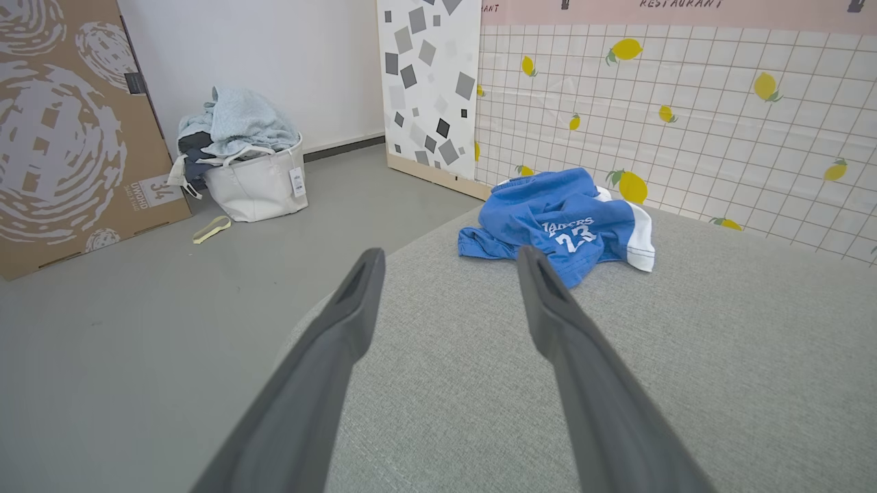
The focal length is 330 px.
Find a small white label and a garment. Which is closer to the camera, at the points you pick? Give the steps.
Small white label: at (297, 177), depth ≈ 123.5 cm
Garment: at (546, 213), depth ≈ 35.6 cm
Comparison: 35.6 < 123.5
Answer: garment
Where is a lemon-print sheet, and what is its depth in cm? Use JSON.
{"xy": [714, 118], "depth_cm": 76.0}
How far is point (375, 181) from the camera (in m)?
1.58
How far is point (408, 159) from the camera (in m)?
1.56
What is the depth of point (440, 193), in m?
1.43
